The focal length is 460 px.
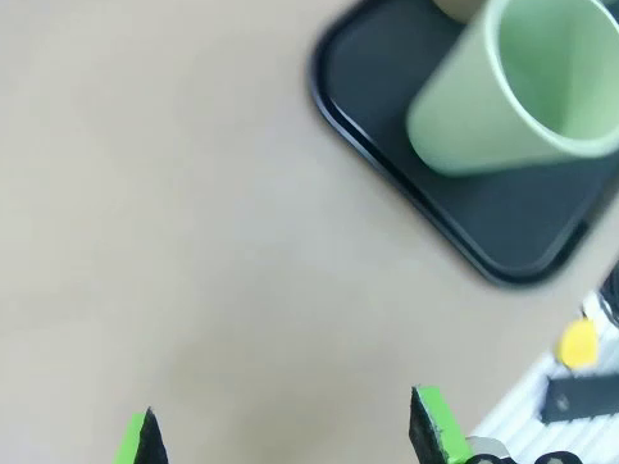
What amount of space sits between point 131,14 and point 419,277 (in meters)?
0.28

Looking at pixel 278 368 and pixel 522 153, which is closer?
pixel 522 153

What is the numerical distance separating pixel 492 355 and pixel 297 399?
0.15m

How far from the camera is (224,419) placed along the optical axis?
0.30 meters

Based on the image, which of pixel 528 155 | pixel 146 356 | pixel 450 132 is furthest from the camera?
pixel 146 356

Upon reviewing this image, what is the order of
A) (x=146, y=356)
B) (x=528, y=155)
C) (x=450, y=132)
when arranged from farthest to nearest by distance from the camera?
(x=146, y=356), (x=450, y=132), (x=528, y=155)

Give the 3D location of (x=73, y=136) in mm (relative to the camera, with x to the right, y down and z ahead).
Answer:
(-161, -67, 287)

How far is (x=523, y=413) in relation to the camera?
48.5 cm

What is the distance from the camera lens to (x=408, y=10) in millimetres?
303

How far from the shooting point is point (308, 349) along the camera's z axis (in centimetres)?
30.9

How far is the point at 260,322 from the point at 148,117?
158mm

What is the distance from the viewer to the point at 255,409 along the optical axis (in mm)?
306

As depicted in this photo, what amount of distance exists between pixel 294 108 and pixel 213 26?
0.08 metres

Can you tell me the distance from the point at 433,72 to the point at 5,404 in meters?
0.39

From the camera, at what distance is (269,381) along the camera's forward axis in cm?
30.7

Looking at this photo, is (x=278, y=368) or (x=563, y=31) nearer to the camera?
(x=563, y=31)

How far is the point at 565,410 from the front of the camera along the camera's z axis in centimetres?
48.2

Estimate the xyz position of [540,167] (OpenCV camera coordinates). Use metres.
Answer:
(0.180, -0.051, 0.331)

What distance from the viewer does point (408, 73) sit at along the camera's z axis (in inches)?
12.05

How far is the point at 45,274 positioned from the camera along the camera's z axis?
0.925 feet

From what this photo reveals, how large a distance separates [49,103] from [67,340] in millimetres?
167

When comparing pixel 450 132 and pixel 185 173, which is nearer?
pixel 450 132

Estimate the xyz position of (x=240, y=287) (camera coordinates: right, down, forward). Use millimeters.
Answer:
(-46, 37, 304)
